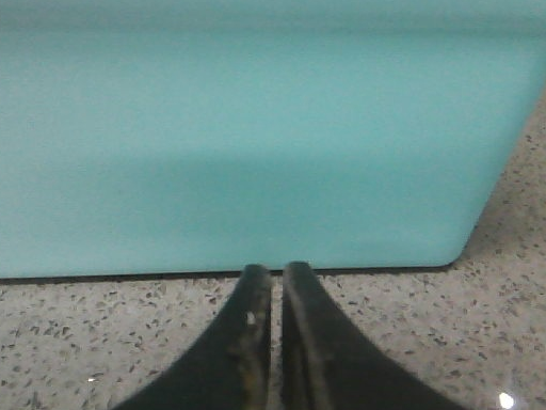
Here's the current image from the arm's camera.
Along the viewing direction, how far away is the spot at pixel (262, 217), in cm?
15.9
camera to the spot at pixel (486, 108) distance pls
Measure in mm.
138
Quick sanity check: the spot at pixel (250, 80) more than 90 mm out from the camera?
yes
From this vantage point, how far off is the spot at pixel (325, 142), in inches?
5.6
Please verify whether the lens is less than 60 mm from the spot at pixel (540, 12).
no
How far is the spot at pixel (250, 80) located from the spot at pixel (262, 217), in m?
0.047
